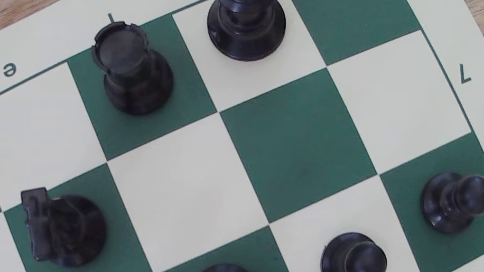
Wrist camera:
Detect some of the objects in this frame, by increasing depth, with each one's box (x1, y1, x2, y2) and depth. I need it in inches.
black chess pawn: [21, 188, 107, 267]; 6.9 in
black chess pawn: [91, 22, 173, 116]; 7.0 in

